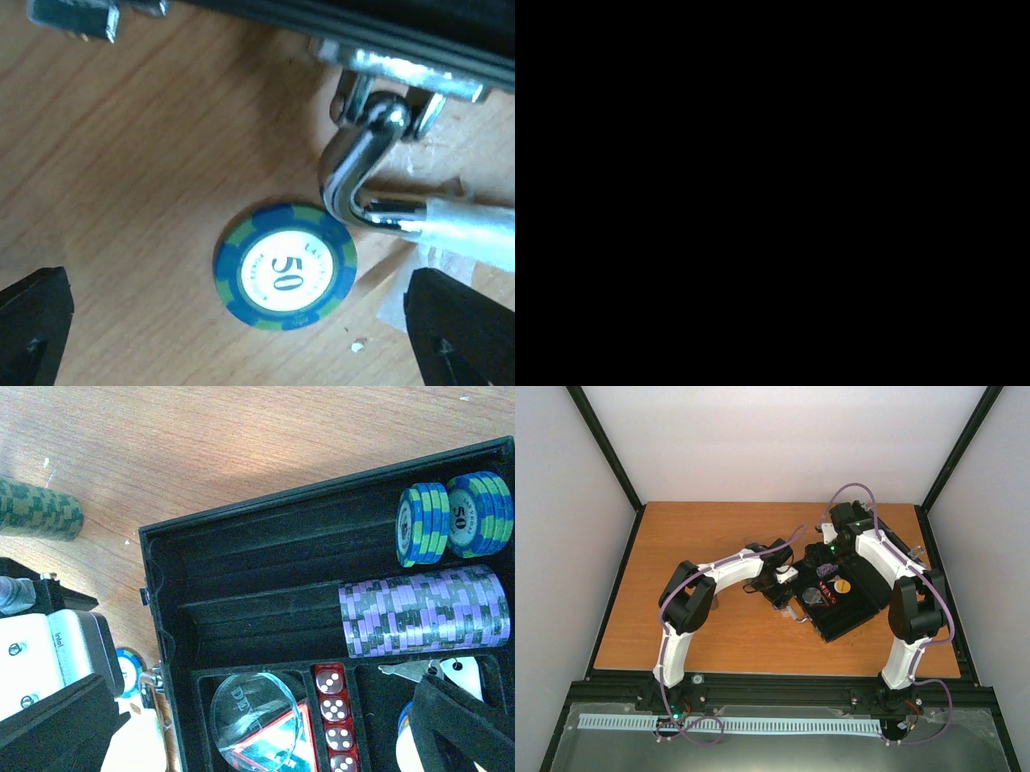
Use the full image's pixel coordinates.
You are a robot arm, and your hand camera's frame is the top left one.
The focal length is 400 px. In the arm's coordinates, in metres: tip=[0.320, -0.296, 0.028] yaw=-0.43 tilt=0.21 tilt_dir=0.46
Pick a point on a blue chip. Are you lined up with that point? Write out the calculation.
Blue chip: pixel (287, 275)
Going straight down, the gripper lands at: (233, 265)
Gap right in the image ≈ 0.015 m
Gap up in the image ≈ -0.004 m
Image right, in the arm's axes = (cos(yaw), sin(yaw)) = (cos(-0.43), sin(-0.43)) = (0.909, -0.417)
Image up, in the arm's axes = (-sin(yaw), cos(yaw)) = (0.417, 0.909)
Move = gap right * image right + gap up * image up = 0.015 * (0.909, -0.417) + (-0.004) * (0.417, 0.909) = (0.012, -0.010) m
Goal = tip + move = (0.320, -0.296) + (0.012, -0.010) = (0.332, -0.306) m
Length of the move = sqrt(0.012^2 + (-0.010)^2) = 0.016 m
Lined up (within 0.02 m)? 0.016 < 0.02, so yes
